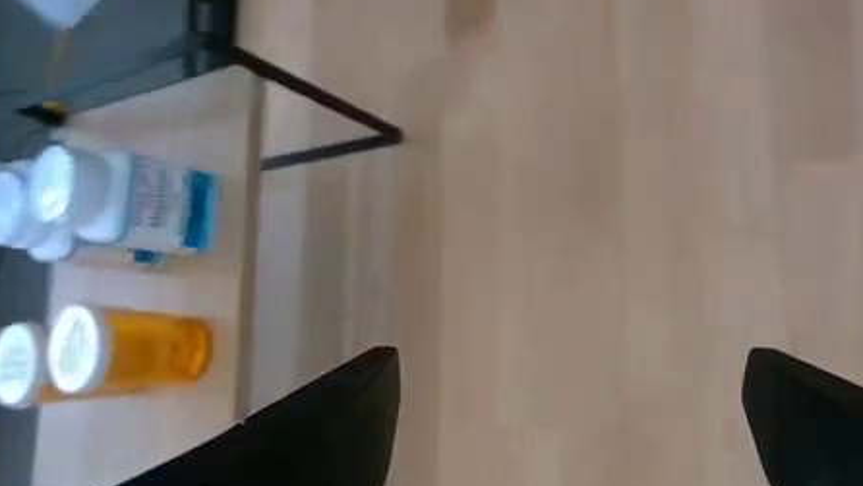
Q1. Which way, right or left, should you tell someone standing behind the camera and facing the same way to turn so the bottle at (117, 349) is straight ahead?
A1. left

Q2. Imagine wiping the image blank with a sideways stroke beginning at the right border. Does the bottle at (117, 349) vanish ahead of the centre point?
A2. no

